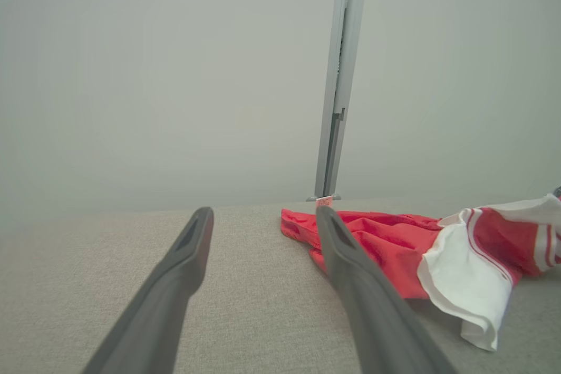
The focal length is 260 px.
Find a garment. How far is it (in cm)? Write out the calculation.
Pixel: (455, 259)
Opposite edges: (471, 208), (483, 348)
Apparent size = sqrt((483 - 471)**2 + (348 - 208)**2) = 141 px
Real size ~ 13.5 cm
Distance = focal length * real size / apparent size = 260 * 13.5 / 141 = 24.9 cm
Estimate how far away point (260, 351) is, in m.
0.210
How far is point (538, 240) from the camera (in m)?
0.255
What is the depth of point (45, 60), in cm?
51.8
